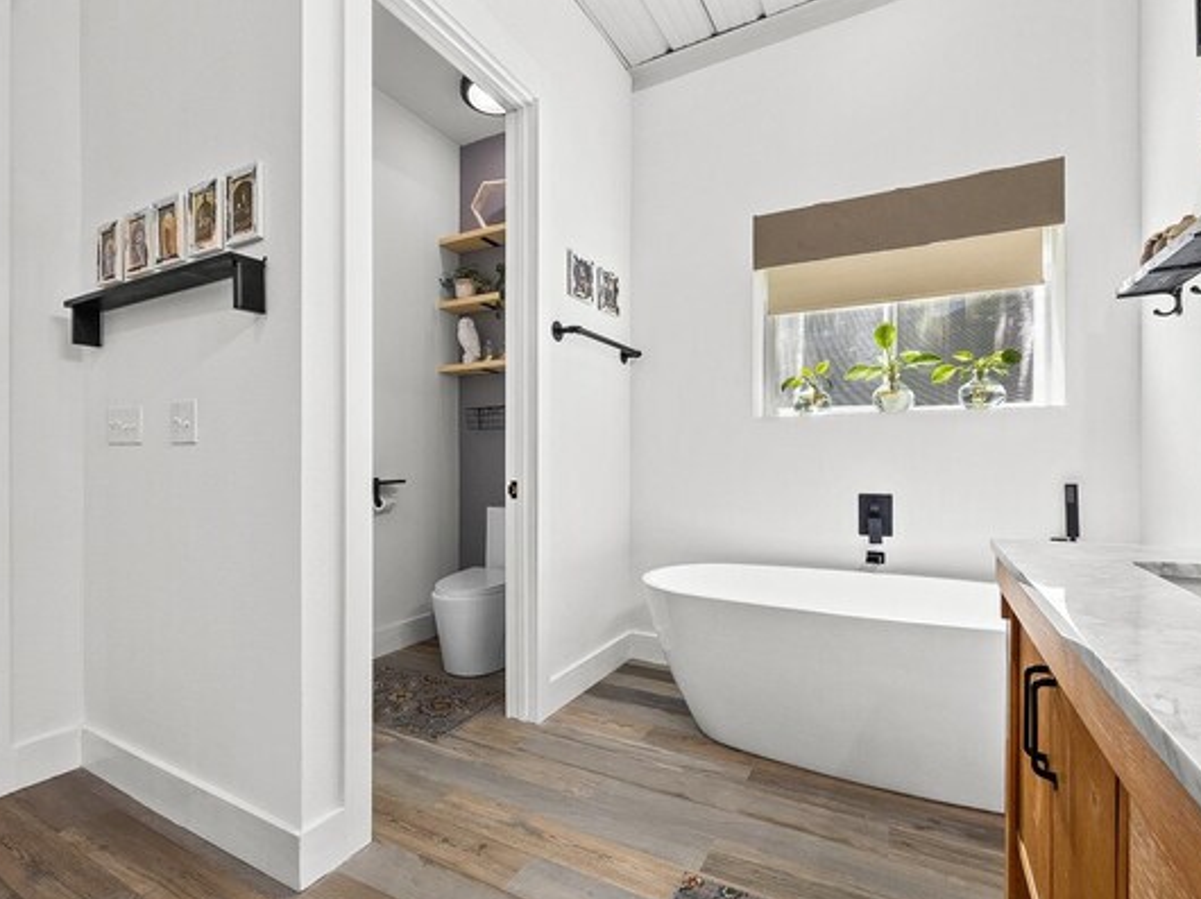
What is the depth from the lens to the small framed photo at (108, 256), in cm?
186.4
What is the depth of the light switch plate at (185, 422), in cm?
165.8
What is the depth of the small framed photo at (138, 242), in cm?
178.1
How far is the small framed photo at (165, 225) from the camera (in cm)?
169.8
